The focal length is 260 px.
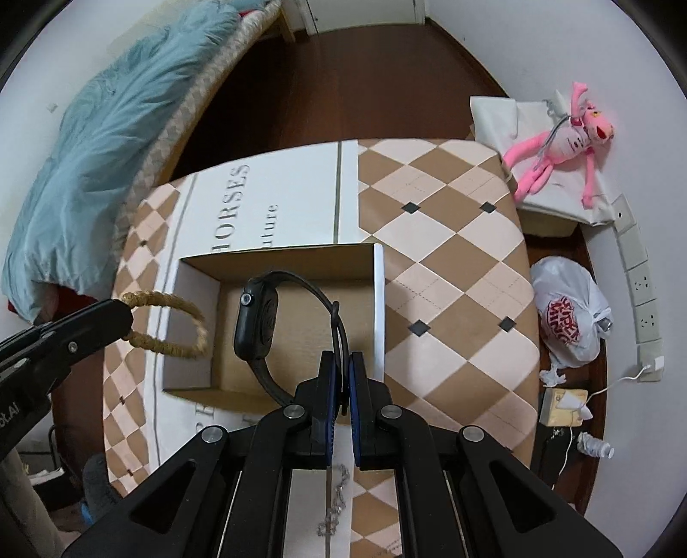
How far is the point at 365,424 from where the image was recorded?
77 millimetres

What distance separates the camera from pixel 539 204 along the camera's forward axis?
46.8 cm

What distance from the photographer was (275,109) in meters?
1.019

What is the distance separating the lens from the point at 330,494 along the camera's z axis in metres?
0.193

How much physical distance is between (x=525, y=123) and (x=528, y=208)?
0.327m

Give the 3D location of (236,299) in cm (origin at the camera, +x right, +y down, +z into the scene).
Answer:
(-10.8, 0.8, 25.9)

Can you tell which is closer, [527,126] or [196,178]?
[196,178]

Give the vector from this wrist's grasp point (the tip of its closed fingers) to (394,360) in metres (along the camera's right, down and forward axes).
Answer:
(0.044, 0.022, 0.089)

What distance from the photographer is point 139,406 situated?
252mm

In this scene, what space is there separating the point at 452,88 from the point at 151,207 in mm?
1291

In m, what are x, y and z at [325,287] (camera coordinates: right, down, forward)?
(-0.014, -0.004, 0.245)

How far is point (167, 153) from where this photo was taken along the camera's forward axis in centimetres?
46.2

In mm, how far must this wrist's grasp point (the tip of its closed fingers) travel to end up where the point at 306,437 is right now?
59

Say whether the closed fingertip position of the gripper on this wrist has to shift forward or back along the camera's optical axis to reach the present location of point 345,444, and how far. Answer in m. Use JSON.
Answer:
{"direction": "forward", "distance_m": 0.076}

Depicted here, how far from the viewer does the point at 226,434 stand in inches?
2.60

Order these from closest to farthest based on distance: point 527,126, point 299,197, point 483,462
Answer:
1. point 483,462
2. point 299,197
3. point 527,126

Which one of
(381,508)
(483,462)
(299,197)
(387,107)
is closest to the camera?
(483,462)

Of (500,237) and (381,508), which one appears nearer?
(381,508)

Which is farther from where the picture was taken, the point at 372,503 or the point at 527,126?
the point at 527,126

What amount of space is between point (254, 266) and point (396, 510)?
0.257 m

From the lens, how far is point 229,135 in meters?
1.023

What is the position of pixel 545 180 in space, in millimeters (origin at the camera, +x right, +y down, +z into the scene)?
(520, -284, 479)

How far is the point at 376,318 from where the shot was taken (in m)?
0.159

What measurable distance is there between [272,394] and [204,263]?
15.0 centimetres

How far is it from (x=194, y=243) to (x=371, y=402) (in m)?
0.306

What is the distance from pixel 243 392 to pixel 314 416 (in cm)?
18.7

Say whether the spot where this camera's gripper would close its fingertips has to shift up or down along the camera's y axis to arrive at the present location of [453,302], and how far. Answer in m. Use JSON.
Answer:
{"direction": "up", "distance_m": 0.027}
